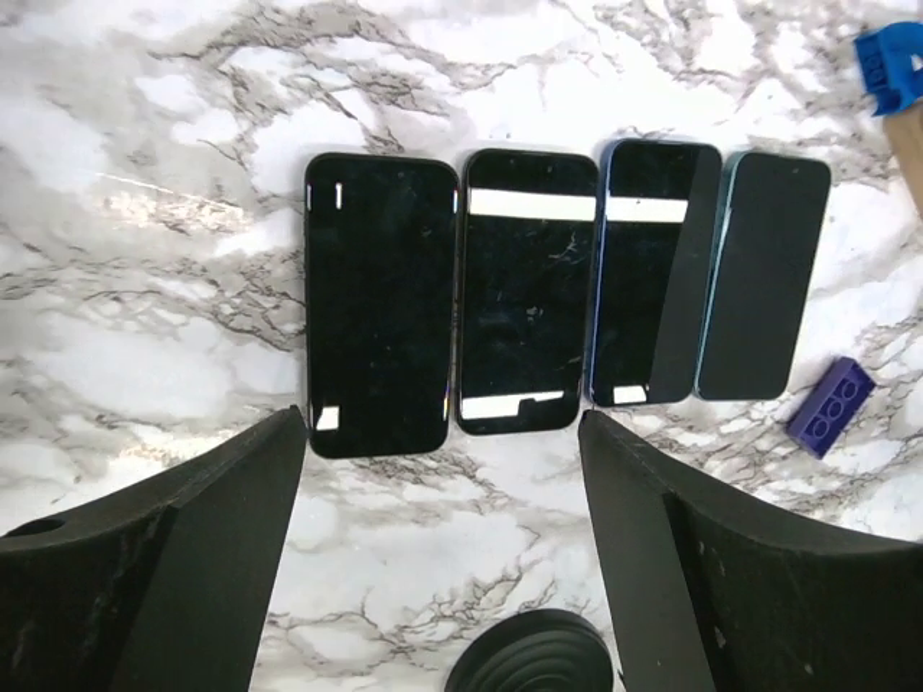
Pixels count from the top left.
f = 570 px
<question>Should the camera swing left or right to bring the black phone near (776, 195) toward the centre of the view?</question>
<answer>Right.</answer>
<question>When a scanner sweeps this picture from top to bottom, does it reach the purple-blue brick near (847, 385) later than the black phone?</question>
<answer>Yes.</answer>
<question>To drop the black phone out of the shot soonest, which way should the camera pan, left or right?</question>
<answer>Left.</answer>
